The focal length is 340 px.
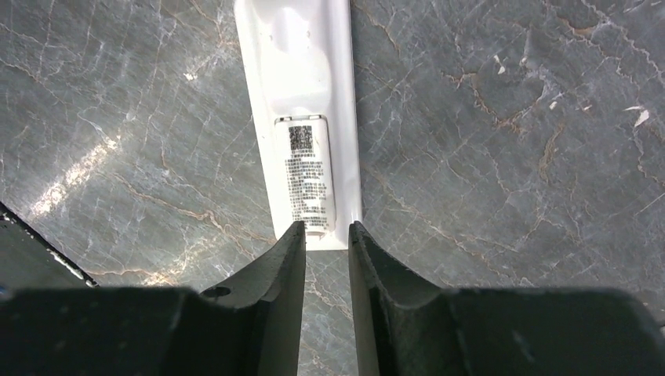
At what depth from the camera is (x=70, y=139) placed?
0.632 feet

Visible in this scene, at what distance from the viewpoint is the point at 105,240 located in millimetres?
223

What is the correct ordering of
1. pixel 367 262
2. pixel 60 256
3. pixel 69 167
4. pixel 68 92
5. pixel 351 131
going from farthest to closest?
1. pixel 60 256
2. pixel 69 167
3. pixel 68 92
4. pixel 351 131
5. pixel 367 262

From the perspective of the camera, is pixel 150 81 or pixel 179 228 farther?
pixel 179 228

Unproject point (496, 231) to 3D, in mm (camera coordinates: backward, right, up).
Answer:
(-194, 95, -24)

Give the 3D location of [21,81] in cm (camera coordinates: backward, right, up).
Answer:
(-18.0, -16.6, 5.8)

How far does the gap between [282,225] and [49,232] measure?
0.167 meters

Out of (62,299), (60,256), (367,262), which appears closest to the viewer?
(62,299)

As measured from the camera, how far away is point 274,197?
0.572 ft

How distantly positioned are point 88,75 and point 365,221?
16.9 cm

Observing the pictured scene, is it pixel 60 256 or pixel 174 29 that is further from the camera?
pixel 60 256

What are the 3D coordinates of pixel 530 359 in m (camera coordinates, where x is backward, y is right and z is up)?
(-0.030, 0.018, -0.015)

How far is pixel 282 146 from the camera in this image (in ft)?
0.521

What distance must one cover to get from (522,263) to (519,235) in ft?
0.068

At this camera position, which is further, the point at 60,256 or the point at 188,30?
the point at 60,256

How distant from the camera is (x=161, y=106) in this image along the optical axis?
0.179m

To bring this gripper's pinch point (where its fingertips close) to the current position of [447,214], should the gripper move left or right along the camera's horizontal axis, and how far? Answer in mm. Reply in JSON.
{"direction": "right", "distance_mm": 68}

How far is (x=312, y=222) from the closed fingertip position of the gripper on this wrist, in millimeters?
23

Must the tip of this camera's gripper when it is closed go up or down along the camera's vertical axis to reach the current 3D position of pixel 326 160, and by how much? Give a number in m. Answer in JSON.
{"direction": "up", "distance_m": 0.030}

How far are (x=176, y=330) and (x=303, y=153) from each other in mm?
131

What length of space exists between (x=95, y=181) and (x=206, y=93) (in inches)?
3.73

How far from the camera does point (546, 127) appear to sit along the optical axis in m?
0.166

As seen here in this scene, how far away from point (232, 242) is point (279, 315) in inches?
6.07

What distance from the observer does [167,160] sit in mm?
193

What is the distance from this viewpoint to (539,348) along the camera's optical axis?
0.101 feet

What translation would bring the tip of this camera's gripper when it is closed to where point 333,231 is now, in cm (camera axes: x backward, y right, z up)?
(-2.8, 0.3, -0.5)

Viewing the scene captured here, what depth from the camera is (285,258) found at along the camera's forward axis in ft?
0.326
